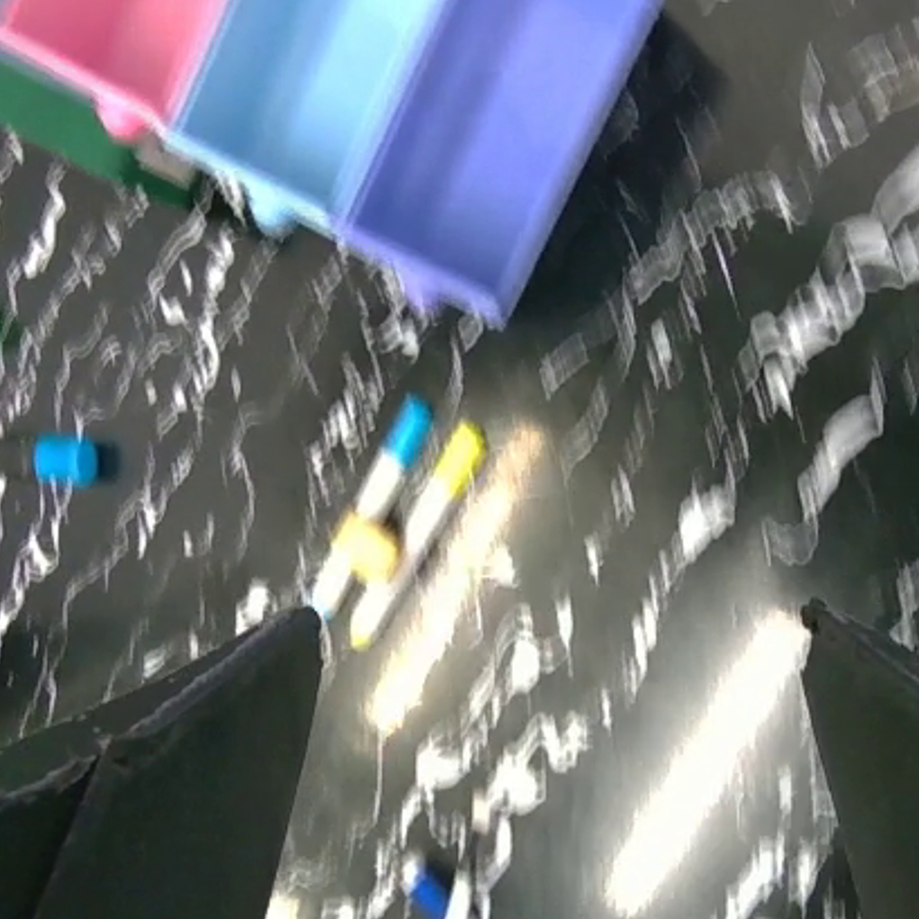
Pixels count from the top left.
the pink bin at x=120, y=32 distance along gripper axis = 32.6 centimeters
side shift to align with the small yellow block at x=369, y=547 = left by 9.5 centimeters
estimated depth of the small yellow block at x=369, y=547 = 43.6 centimeters
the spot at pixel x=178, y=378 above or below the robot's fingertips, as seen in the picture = above
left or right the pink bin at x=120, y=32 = left
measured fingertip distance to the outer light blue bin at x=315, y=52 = 36.3 centimeters
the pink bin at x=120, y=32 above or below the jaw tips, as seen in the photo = above
